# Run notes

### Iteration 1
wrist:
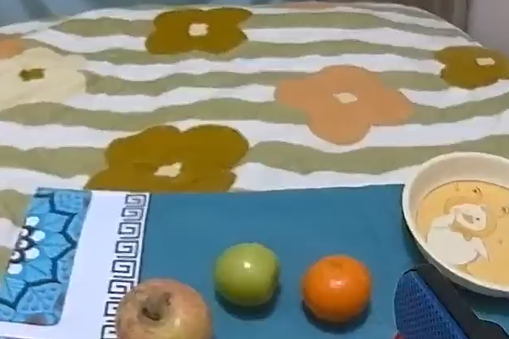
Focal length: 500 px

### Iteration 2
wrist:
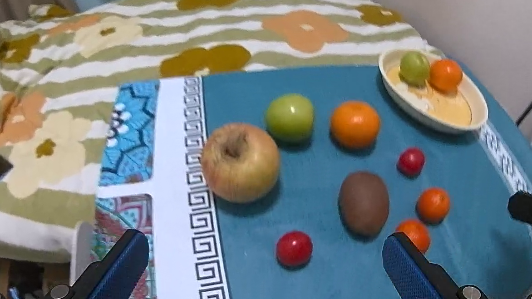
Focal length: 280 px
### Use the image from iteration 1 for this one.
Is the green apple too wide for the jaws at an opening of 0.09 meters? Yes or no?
no

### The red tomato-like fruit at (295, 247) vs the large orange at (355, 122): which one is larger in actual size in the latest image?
the large orange

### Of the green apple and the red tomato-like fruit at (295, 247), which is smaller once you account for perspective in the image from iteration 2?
the red tomato-like fruit

